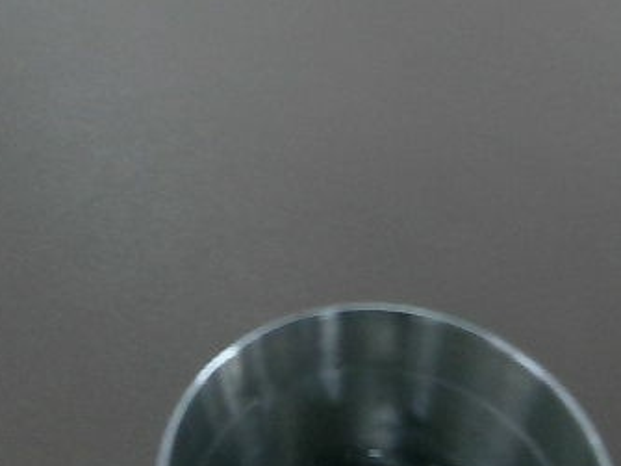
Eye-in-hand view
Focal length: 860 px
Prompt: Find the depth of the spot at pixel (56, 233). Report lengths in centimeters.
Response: 26.5

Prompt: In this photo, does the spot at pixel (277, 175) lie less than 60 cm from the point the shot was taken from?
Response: yes

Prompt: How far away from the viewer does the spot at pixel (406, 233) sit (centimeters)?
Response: 27.9

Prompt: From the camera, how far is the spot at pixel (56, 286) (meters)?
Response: 0.251

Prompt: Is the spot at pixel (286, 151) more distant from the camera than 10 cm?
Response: yes

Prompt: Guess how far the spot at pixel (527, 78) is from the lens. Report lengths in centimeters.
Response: 34.5

